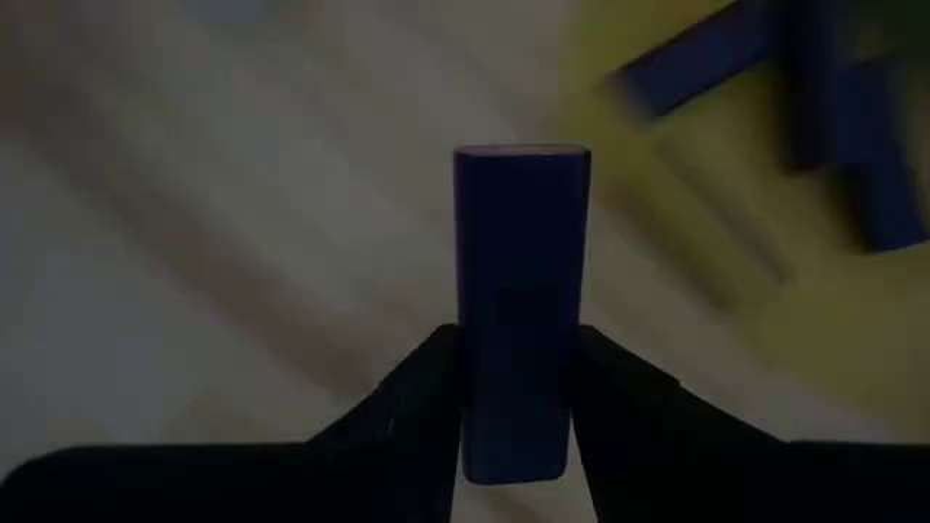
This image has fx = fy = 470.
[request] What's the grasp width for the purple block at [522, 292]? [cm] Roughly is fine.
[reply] about 2cm
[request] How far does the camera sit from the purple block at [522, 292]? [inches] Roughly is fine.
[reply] about 3in
